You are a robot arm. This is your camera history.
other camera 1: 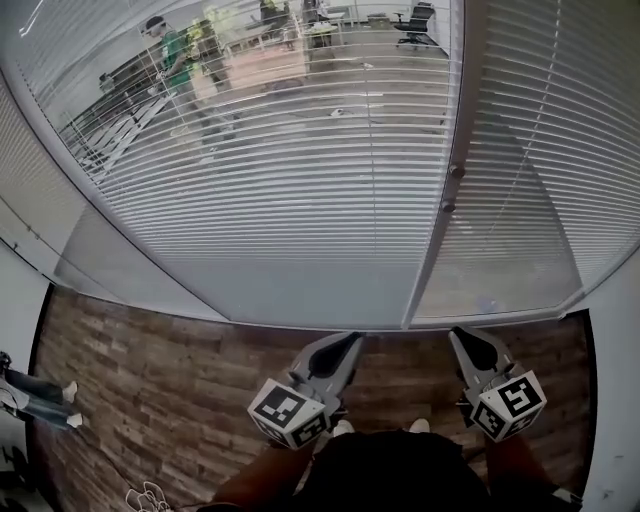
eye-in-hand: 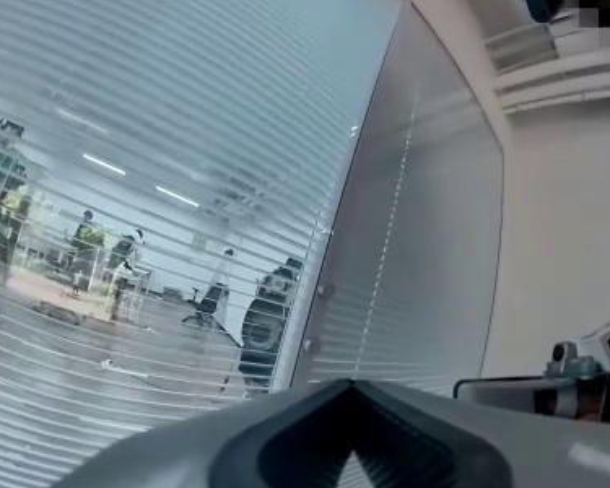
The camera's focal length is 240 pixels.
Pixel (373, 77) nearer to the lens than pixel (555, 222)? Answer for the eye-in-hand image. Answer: yes
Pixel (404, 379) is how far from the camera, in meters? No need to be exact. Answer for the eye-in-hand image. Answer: 0.60
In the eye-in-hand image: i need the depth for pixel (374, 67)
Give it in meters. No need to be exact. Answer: 0.60
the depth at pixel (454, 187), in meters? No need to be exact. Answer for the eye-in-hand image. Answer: 0.80
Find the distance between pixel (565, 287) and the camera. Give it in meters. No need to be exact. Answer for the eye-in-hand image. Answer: 0.79
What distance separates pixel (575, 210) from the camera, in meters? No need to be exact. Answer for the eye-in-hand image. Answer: 0.86
